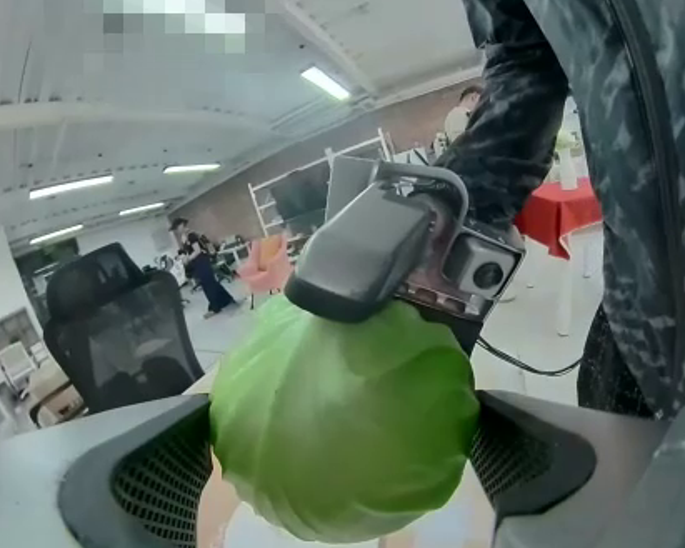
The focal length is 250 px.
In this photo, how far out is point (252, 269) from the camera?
3.477m

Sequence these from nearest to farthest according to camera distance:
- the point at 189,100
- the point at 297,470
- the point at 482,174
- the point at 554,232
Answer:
the point at 297,470 < the point at 482,174 < the point at 554,232 < the point at 189,100

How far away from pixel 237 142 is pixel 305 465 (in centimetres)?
546.7

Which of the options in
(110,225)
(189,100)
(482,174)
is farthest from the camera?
(110,225)

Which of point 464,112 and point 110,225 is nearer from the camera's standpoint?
point 464,112

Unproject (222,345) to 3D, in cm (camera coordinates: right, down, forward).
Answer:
(-132.5, 80.6, 256.9)

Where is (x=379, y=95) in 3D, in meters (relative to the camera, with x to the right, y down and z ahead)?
(0.674, -3.164, 3.860)

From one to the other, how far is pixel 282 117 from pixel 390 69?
6.845 ft

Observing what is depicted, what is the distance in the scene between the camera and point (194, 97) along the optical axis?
2.526m

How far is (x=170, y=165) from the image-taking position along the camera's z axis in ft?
12.211

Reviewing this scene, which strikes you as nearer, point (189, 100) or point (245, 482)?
point (245, 482)

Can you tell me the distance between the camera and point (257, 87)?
2859 millimetres

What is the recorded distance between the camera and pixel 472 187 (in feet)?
0.592

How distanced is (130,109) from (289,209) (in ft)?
10.475

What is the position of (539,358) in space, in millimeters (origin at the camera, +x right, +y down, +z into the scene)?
(1069, 467, 1140)

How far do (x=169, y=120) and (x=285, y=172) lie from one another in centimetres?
250.2

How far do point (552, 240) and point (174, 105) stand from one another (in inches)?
161.43

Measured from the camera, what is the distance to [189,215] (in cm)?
561.8

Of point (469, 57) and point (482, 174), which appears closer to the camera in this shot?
point (482, 174)

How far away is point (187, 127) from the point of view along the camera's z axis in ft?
10.179

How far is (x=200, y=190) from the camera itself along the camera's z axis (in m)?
5.439

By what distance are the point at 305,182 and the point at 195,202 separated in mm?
3067

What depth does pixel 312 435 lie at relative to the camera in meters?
0.077
